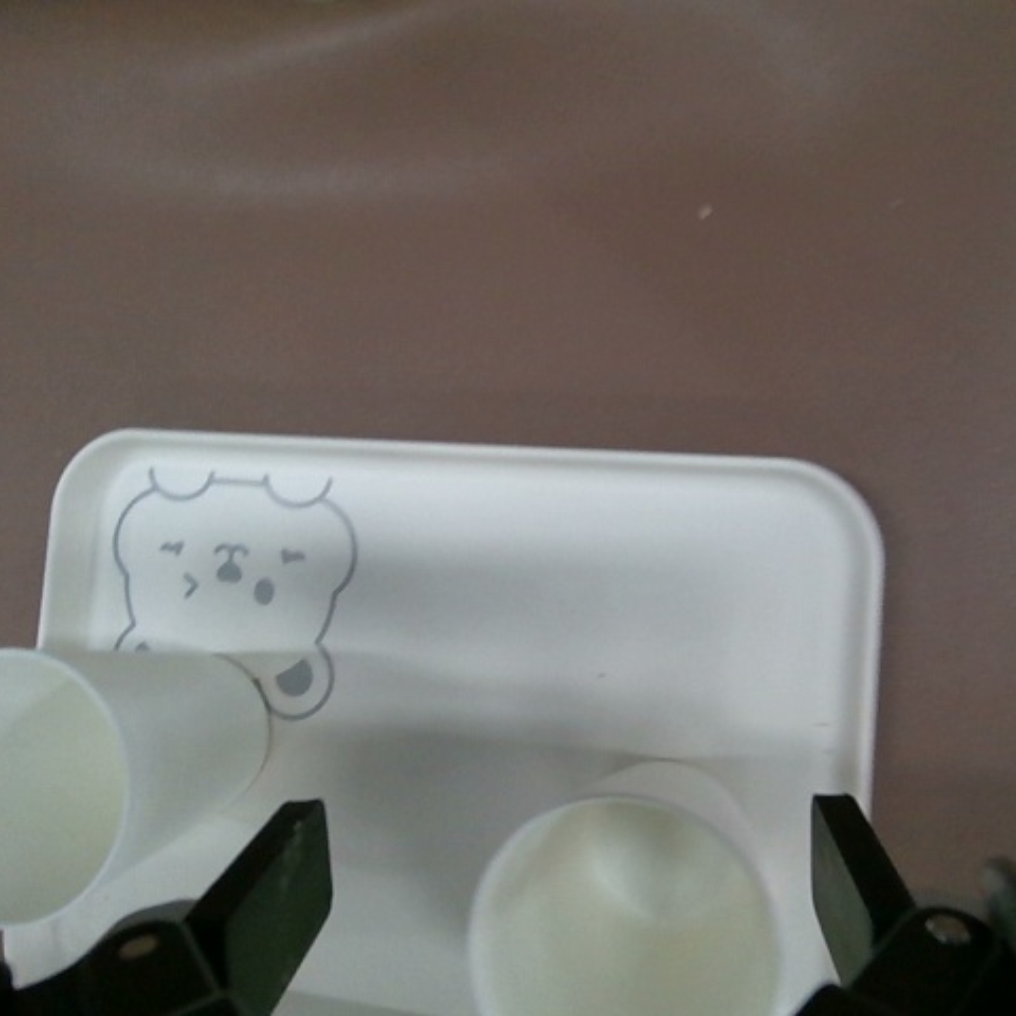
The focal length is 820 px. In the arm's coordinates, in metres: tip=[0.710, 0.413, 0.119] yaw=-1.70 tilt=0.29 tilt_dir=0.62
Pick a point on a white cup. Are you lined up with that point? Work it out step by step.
White cup: at (83, 760)
Spot straight below the gripper: (656, 718)
Offset right in the picture ≈ -0.188 m
Offset up in the picture ≈ -0.011 m
Picture right, in the arm's axes = (cos(yaw), sin(yaw)) = (cos(-1.70), sin(-1.70)) = (-0.129, -0.992)
Picture up, in the arm's axes = (-sin(yaw), cos(yaw)) = (0.992, -0.129)
Move = offset right × picture right + offset up × picture up = -0.188 × (-0.129, -0.992) + (-0.011) × (0.992, -0.129) = (0.013, 0.188) m
Target = tip + move = (0.710, 0.413) + (0.013, 0.188) = (0.723, 0.601) m
Length of the move = √(0.013² + 0.188²) = 0.188 m
Lined up (within 0.02 m)? 0.188 ≥ 0.02, so no
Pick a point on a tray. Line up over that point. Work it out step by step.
Tray: at (475, 629)
Spot straight below the gripper: (656, 718)
Offset right in the picture ≈ -0.064 m
Offset up in the picture ≈ 0.030 m
Picture right, in the arm's axes = (cos(yaw), sin(yaw)) = (cos(-1.70), sin(-1.70)) = (-0.129, -0.992)
Picture up, in the arm's axes = (-sin(yaw), cos(yaw)) = (0.992, -0.129)
Move = offset right × picture right + offset up × picture up = -0.064 × (-0.129, -0.992) + 0.030 × (0.992, -0.129) = (0.038, 0.060) m
Target = tip + move = (0.710, 0.413) + (0.038, 0.060) = (0.748, 0.473) m
Length of the move = √(0.038² + 0.060²) = 0.071 m
Lined up to begin with (within 0.02 m)? 0.071 ≥ 0.02, so no
